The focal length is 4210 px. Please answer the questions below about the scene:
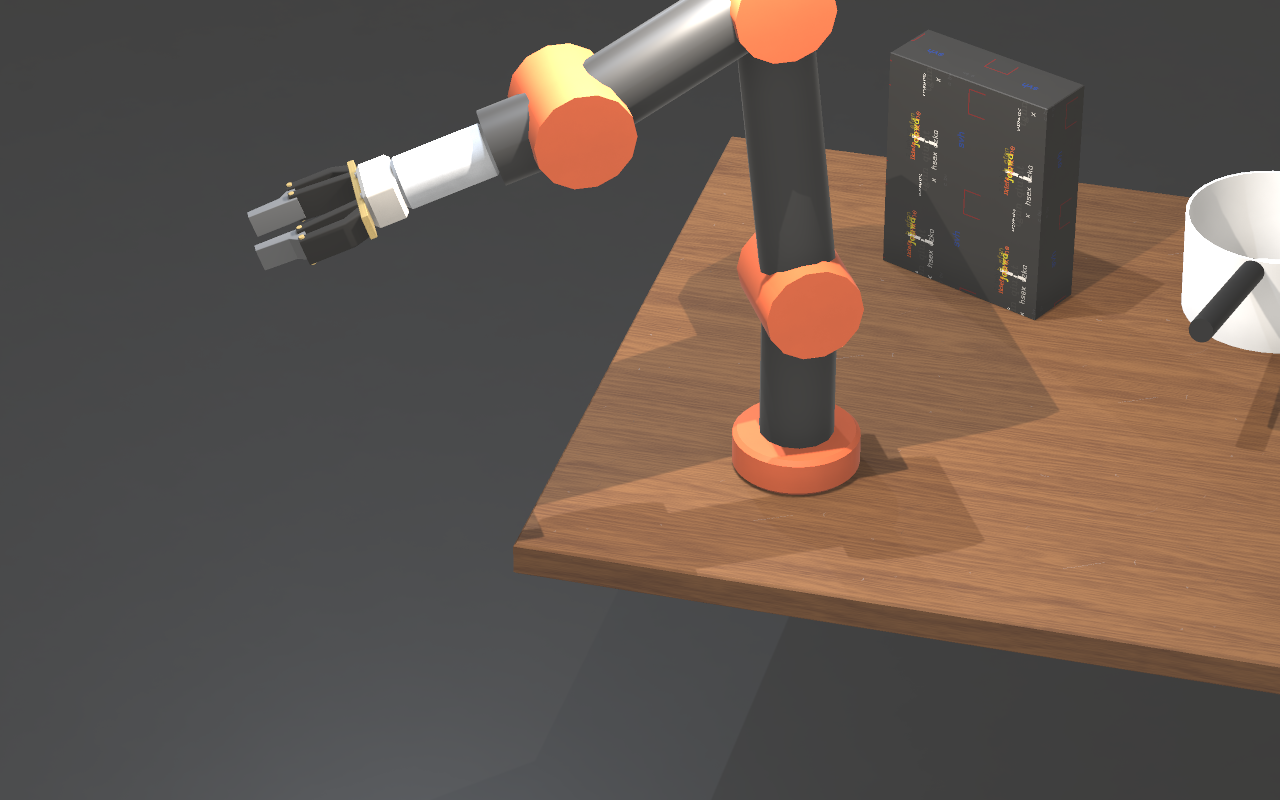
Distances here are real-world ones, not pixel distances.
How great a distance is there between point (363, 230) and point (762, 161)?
341mm

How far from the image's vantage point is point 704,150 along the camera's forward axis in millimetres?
5404

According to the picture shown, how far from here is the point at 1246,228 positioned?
3912mm

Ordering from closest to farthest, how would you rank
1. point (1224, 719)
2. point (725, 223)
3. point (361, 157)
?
point (725, 223) < point (1224, 719) < point (361, 157)

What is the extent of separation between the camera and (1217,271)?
12.399 feet

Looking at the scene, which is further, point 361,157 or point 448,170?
point 361,157

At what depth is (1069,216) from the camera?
3.827m

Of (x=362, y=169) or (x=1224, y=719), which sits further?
(x=1224, y=719)

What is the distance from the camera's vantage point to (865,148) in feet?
17.744

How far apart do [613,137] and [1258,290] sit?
71.7 centimetres

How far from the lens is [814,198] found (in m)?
3.474

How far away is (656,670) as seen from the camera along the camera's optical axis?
175.29 inches

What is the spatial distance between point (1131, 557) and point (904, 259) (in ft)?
1.643

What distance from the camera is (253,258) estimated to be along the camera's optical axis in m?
5.175

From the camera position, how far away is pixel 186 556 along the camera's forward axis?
4632 millimetres

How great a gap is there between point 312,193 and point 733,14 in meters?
0.371

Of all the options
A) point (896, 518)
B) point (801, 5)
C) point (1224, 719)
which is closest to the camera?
point (801, 5)

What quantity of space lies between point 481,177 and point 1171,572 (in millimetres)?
668

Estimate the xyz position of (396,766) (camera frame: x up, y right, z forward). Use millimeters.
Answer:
(-376, -250, 4312)

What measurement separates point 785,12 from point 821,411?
39.8 centimetres

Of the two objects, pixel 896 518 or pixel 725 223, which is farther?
pixel 725 223

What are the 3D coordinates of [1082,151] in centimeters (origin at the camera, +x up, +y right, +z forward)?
(31.9, 56.8, 540.2)

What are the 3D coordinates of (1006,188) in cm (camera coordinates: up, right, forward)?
(19.1, 33.1, 379.7)
